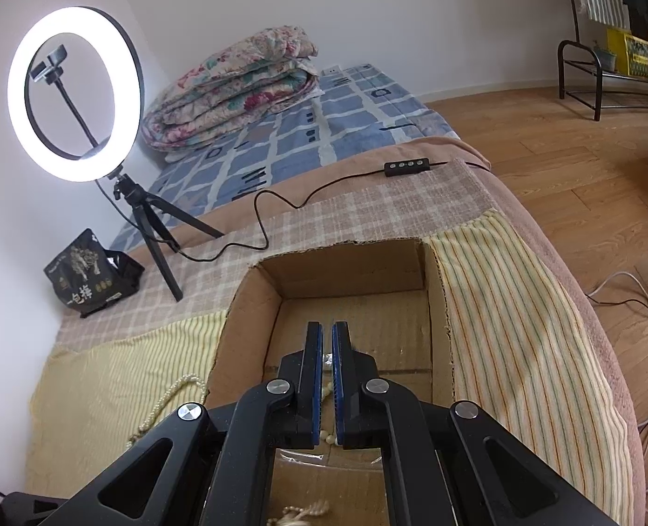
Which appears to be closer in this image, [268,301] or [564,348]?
[564,348]

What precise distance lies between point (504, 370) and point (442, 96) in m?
1.605

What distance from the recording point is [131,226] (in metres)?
0.773

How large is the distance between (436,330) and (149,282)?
47.7cm

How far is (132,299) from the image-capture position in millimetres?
442

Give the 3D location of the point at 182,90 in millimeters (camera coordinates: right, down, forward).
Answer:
(-520, -623, 813)

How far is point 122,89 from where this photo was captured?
0.209 metres

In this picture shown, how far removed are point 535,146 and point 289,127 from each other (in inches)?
36.64

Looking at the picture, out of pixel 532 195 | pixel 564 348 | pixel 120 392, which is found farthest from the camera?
pixel 532 195

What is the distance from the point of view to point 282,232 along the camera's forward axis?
0.402 m

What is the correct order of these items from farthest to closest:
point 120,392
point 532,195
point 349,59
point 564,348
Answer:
point 349,59, point 532,195, point 120,392, point 564,348

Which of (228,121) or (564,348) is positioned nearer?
(564,348)

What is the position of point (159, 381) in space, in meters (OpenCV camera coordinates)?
(-0.205, 0.150, 0.295)

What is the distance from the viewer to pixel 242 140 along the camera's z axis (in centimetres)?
85.1

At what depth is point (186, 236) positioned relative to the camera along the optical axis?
51.2cm

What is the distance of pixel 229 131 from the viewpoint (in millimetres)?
981

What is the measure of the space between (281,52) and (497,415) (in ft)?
3.396

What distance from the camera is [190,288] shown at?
1.304 feet

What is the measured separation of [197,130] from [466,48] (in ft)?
4.673

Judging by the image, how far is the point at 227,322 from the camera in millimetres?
234

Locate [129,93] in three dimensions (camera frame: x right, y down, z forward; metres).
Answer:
(-0.213, -0.182, 0.217)

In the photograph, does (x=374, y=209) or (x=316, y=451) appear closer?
(x=316, y=451)

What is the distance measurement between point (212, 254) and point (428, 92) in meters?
1.476
